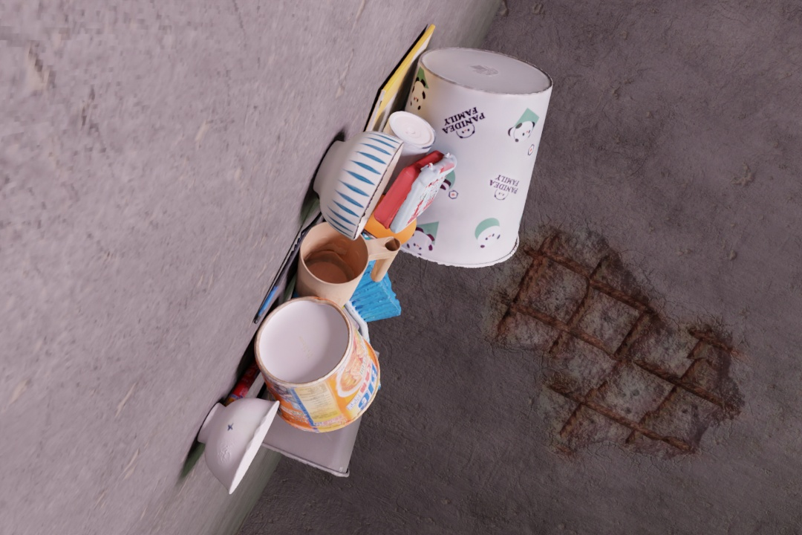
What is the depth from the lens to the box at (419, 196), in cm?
81.7
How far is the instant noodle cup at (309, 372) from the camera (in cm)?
84.2
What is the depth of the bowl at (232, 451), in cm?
79.4
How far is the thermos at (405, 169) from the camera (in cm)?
94.8
